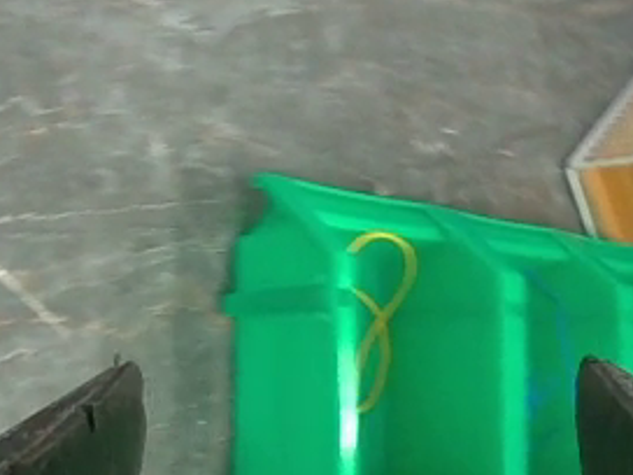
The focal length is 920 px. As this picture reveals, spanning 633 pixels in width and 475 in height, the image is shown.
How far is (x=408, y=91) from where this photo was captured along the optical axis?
52.1 cm

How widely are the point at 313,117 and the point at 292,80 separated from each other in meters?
0.021

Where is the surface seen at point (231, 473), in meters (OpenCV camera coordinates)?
(-0.038, 0.106, 0.409)

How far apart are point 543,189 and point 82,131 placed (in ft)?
1.132

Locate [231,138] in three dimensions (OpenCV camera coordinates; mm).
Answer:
(-39, -45, 427)

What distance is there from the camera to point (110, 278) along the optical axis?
37.5cm

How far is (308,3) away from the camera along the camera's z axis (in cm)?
47.1

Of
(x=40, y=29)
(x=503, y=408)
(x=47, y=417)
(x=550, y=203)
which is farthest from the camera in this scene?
(x=550, y=203)

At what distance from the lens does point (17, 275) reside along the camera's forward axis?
348mm

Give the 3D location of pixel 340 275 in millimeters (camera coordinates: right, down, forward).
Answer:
(10, 15, 358)

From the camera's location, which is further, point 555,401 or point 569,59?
point 569,59

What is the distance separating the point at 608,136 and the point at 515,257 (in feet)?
0.663

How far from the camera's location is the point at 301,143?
458 millimetres

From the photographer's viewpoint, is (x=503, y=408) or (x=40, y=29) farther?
(x=503, y=408)

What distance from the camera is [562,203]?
0.629 m

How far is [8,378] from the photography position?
0.342 m

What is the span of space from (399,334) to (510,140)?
7.25 inches

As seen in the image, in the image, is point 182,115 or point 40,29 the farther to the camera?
point 182,115

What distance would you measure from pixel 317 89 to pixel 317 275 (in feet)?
0.449

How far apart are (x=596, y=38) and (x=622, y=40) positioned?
4.5cm

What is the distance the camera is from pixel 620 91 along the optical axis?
70.9 cm

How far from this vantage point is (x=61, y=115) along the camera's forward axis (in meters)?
0.367

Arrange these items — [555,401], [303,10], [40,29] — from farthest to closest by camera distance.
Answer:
[555,401]
[303,10]
[40,29]
